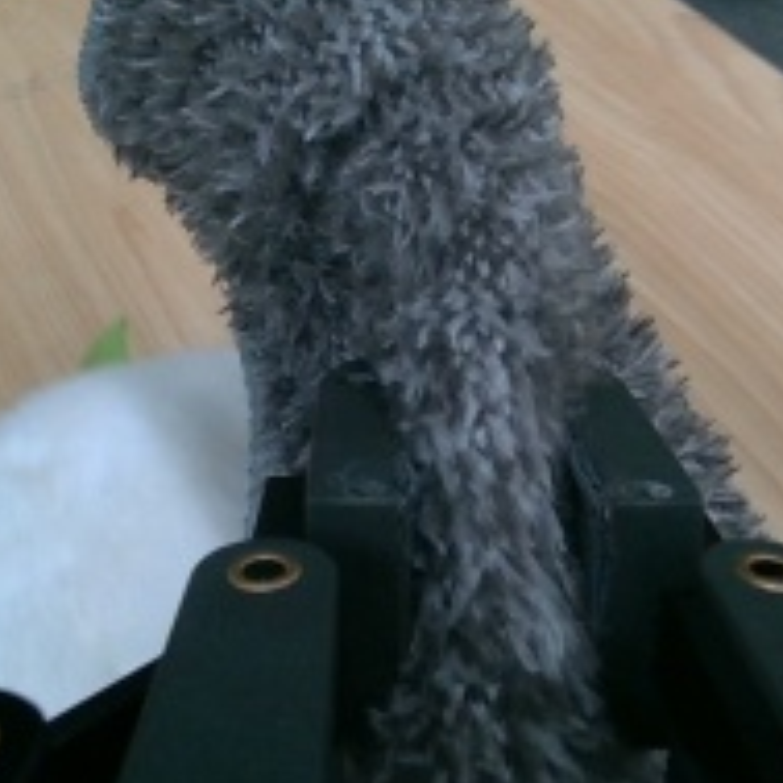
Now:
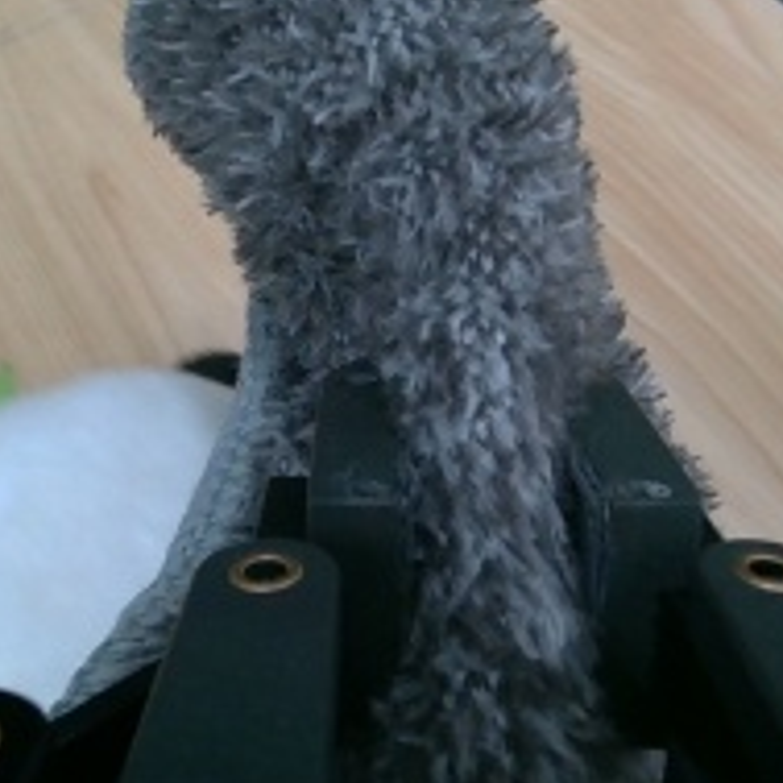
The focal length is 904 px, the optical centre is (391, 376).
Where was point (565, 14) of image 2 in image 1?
[572, 74]
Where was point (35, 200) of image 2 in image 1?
[61, 234]
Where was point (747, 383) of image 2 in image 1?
[752, 412]
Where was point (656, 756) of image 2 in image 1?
on the gripper
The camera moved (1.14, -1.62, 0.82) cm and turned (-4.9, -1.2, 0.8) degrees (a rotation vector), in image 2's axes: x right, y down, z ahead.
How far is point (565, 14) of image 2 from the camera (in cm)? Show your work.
Match in image 1: (572, 74)
Lens distortion: small
Without the rotation = (572, 74) rotated by (4.9, 1.2, -0.8) degrees = (593, -19)
Shift in y = -19 - 14 = -33 px
Pixels from centre = -19 - 376 = -395 px
Depth = (focal length * move down - pixels from centre * move ahead) / shift = (904 * (-1.62) - (-395) * 0.82) / (-33) = (-1464.48 - (-323.9)) / (-33) = -1140.58 / (-33) = 34.6 cm
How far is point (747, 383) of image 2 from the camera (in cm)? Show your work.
Match in image 1: (752, 412)
Lens distortion: small
Without the rotation = (752, 412) rotated by (4.9, 1.2, -0.8) degrees = (774, 329)
Shift in y = 329 - 383 = -54 px
Pixels from centre = 329 - 376 = -47 px
Depth = (focal length * move down - pixels from centre * move ahead) / shift = (904 * (-1.62) - (-47) * 0.82) / (-54) = (-1464.48 - (-38.54)) / (-54) = -1425.94 / (-54) = 26.4 cm
